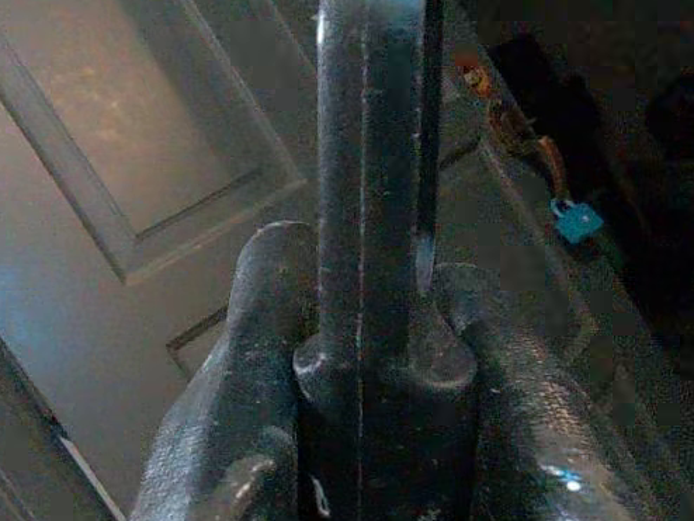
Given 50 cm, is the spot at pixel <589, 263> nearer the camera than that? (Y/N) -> N
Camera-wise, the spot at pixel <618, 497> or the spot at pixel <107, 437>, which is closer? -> spot at pixel <618, 497>
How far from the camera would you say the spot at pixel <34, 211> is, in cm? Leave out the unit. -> 54.3
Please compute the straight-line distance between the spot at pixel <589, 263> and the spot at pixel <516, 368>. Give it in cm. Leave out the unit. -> 97.0
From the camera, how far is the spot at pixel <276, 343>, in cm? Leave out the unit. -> 6.9
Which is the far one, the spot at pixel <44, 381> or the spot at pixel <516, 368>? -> spot at pixel <44, 381>
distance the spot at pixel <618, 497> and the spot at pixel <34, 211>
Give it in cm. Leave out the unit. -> 59.2
